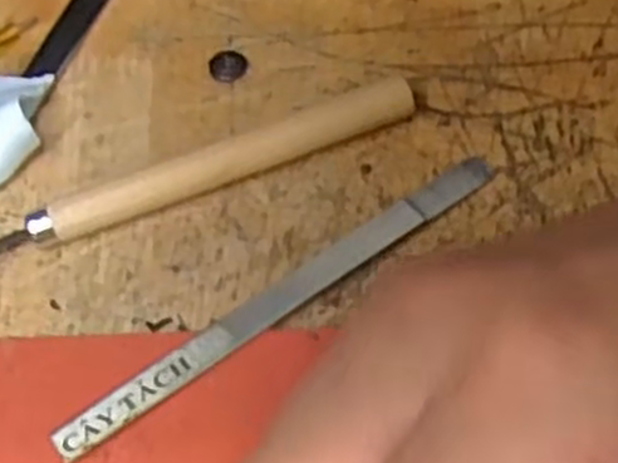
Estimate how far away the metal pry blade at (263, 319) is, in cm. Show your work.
Edges: (55, 450), (485, 160)
Real size: about 12.9 cm
Size in the image = sqrt((485 - 55)^2 + (450 - 160)^2) = 519 px
Focal length: about 970 px
Distance = focal length * real size / size in the image = 970 * 12.9 / 519 = 24.1 cm
